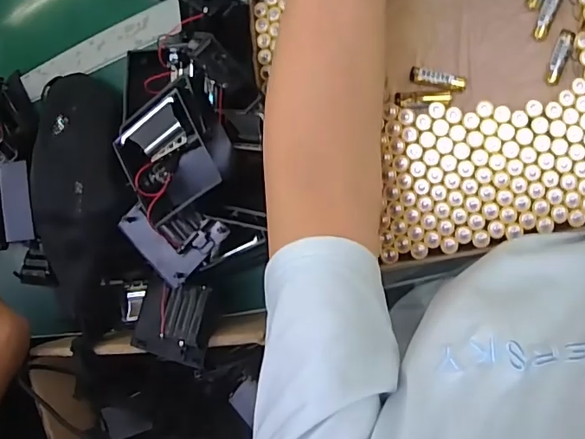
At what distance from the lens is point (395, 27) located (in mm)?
441

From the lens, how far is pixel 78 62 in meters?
0.60

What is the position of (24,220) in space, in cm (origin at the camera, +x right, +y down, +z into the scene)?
(-30.7, 1.3, 54.7)

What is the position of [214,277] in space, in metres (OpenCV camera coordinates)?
(-0.077, 0.056, 0.508)

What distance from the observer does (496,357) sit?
252 millimetres

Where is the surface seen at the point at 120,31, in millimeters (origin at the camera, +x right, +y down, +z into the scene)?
(-213, -207, 578)

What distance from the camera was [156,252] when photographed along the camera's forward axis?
0.49 meters

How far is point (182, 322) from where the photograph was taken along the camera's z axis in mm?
487

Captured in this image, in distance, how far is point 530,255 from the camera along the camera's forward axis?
13.34 inches

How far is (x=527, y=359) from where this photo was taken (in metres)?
0.25

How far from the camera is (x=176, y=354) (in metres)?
0.49

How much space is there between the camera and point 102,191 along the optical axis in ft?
1.70
